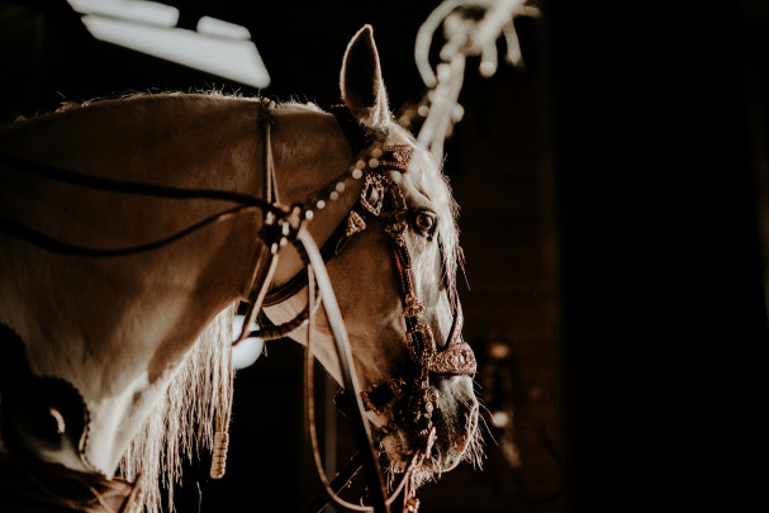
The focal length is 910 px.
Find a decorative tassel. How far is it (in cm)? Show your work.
Pixel: (223, 414)
Endpoints: (218, 478), (227, 338)
Apparent size = sqrt((227 - 218)^2 + (478 - 338)^2) = 140 px
True size ≈ 23.0 cm
Distance = focal length * true size / apparent size = 910 * 23.0 / 140 = 149.5 cm
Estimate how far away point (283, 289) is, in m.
1.437
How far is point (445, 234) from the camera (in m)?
1.572
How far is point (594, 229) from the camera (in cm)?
107.3
